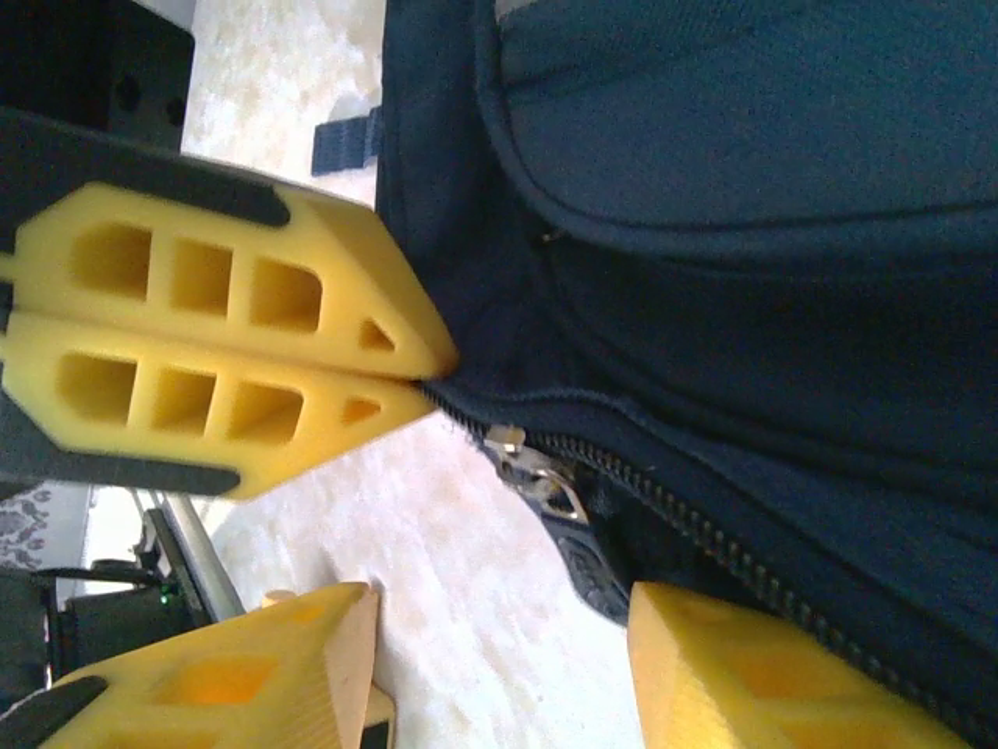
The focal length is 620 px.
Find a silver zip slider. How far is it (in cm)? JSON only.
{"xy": [541, 479], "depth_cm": 9.7}
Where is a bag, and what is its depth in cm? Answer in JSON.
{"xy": [694, 230], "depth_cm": 8.7}
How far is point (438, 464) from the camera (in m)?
0.228
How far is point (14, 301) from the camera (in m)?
0.084
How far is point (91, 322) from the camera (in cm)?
8.7
